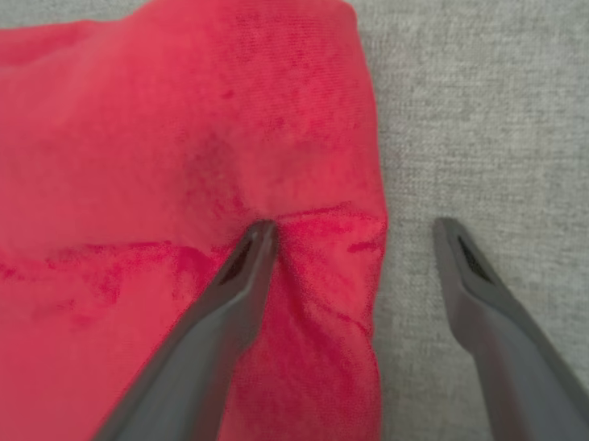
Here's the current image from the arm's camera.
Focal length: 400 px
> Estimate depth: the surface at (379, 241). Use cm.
9.3 centimeters
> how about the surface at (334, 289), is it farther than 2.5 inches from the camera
Yep
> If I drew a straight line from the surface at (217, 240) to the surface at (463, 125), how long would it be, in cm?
7.0 centimeters
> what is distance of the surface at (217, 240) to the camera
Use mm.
111 millimeters
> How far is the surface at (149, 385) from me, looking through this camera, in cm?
6.8 centimeters
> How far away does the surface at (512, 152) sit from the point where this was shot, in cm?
8.4 centimeters
